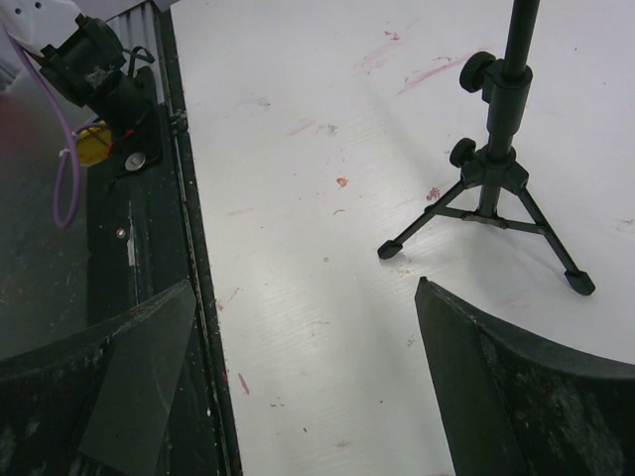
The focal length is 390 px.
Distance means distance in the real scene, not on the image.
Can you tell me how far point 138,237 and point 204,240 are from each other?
0.087m

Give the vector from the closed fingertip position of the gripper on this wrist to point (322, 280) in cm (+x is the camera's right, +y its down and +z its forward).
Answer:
(0.8, 1.7, 21.1)

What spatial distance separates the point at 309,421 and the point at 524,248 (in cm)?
22.7

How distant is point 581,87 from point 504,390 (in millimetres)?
405

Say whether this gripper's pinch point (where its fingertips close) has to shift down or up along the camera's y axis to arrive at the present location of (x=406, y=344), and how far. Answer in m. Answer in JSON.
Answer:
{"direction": "down", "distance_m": 0.065}

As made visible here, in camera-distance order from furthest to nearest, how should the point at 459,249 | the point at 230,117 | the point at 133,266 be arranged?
1. the point at 230,117
2. the point at 133,266
3. the point at 459,249

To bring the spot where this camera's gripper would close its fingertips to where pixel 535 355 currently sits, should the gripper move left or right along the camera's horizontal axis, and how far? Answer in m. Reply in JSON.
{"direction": "right", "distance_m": 0.049}

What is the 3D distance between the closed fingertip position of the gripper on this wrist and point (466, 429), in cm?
7.2

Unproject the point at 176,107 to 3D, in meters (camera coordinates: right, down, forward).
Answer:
(-0.199, -0.183, 0.535)

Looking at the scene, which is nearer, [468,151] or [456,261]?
[468,151]

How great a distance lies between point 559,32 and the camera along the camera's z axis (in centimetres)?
40.8

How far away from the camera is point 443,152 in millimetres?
384

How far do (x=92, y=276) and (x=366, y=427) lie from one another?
0.342 meters

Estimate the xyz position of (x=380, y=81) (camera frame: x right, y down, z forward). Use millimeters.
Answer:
(69, -183, 447)

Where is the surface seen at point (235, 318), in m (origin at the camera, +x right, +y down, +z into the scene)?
(-0.080, 0.074, 0.368)

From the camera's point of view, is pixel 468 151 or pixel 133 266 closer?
pixel 468 151

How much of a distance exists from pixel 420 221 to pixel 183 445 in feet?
0.901

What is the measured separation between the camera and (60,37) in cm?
39.9

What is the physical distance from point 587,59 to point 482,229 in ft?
0.711

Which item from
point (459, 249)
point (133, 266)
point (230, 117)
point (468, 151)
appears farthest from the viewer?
point (230, 117)

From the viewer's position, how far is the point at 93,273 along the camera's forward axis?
0.441 meters

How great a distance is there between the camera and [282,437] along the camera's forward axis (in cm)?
31.1

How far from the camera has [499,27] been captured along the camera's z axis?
17.08 inches

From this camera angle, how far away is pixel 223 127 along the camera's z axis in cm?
48.7

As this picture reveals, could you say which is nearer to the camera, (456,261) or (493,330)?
(493,330)

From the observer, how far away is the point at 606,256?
302 mm

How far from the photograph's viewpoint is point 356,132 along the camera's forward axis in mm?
425
